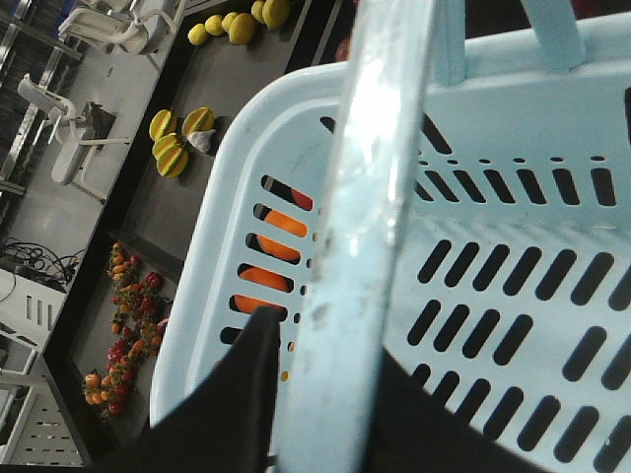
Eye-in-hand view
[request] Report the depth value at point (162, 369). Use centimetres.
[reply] Roughly 24.4 cm.
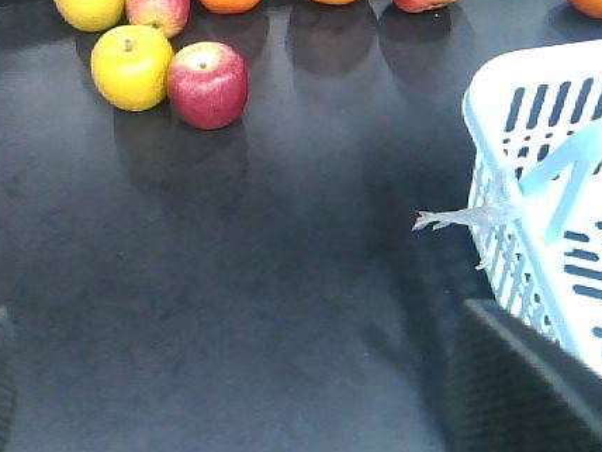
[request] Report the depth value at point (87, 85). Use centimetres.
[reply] Roughly 68.2 cm.
